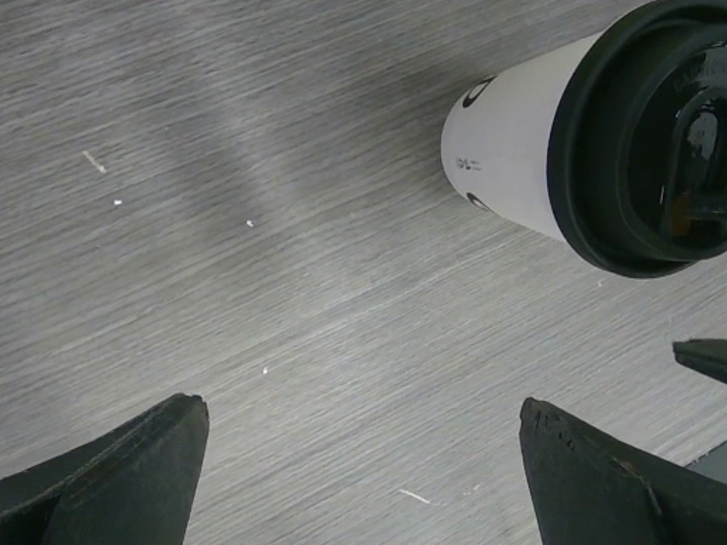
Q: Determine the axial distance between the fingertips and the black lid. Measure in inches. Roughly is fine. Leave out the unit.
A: 3
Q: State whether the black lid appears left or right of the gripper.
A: right
